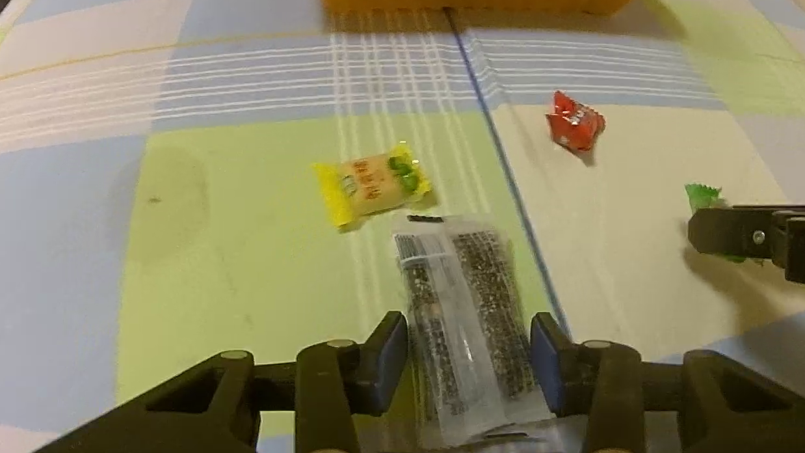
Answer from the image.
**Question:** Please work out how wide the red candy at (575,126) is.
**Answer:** 0.026 metres

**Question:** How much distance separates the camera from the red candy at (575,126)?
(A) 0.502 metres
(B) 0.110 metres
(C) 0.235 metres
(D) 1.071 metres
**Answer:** (C)

